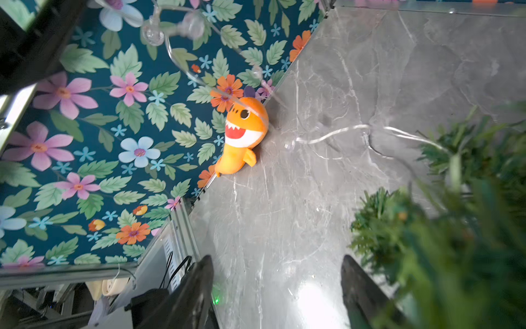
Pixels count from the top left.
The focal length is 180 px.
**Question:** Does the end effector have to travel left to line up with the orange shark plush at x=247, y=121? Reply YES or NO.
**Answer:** YES.

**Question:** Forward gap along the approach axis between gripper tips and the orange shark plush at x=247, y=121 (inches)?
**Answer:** About 13.5 inches.

